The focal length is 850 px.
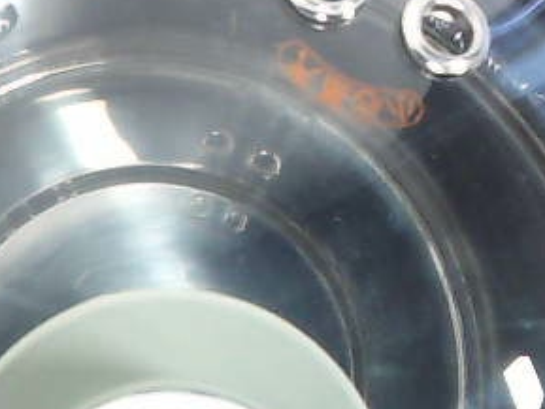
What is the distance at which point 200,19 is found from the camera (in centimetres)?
20.5

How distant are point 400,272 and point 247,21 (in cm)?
10.5

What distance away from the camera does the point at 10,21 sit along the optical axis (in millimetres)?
193

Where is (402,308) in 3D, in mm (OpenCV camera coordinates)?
(41, 33, 273)

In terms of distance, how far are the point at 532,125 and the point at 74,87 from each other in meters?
0.12

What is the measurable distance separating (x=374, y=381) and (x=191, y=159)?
92 mm

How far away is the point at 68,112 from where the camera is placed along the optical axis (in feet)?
0.79

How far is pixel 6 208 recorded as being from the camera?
0.25 meters

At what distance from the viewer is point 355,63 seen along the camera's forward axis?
0.20 meters

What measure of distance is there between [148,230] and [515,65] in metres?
0.13

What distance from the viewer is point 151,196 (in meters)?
0.27

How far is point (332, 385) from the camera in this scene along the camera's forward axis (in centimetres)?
14.0

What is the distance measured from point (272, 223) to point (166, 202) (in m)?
0.03

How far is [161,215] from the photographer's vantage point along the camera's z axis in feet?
0.89

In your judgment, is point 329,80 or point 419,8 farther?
point 329,80

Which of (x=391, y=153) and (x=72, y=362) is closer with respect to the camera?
(x=72, y=362)

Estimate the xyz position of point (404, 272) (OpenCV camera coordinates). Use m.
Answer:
(0.041, 0.021, 0.271)

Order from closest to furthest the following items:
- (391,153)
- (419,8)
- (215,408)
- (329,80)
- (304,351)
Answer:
(215,408)
(304,351)
(419,8)
(329,80)
(391,153)

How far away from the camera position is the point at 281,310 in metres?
0.28

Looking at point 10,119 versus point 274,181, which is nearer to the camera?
point 10,119

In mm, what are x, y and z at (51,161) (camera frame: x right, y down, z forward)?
(-65, -13, 251)

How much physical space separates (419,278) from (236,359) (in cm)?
15.2

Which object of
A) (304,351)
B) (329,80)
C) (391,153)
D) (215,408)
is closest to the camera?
(215,408)
